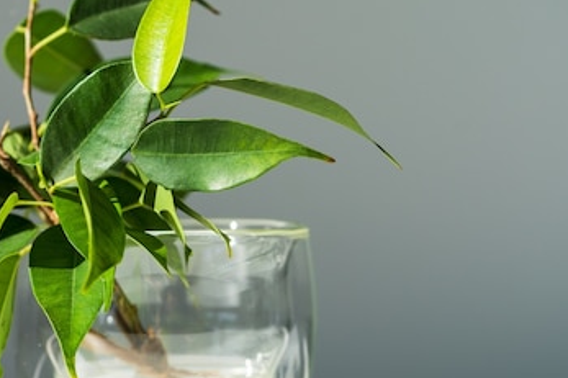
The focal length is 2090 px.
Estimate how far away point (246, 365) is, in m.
0.614
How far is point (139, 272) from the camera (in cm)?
60.8
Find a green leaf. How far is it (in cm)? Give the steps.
Location: (264, 90)
Edges: (175, 72), (396, 161)
Size in pixels = sqrt((396 - 175)**2 + (161 - 72)**2) = 238 px
Actual size ~ 6.5 cm
Distance from the camera = focal length * actual size / size in pixels = 2090 * 6.5 / 238 = 57.1 cm
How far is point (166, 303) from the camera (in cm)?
60.5
